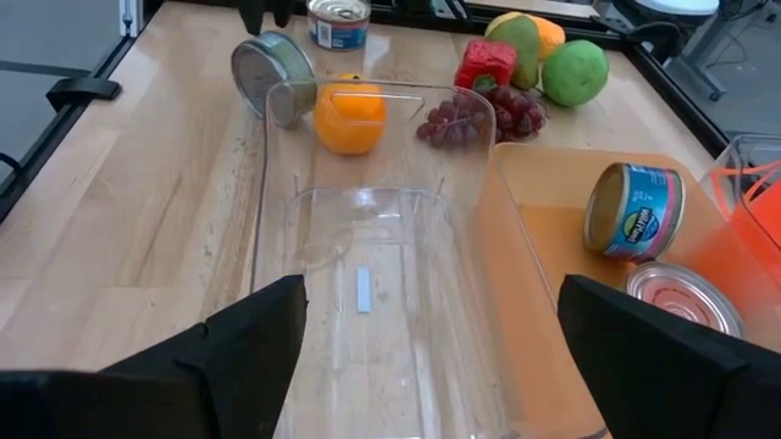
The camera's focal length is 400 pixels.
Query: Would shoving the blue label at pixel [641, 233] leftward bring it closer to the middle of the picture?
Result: Yes
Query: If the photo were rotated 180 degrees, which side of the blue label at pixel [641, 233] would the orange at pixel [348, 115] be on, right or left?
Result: Right
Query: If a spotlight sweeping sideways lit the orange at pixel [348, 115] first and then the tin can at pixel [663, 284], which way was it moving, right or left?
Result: Right
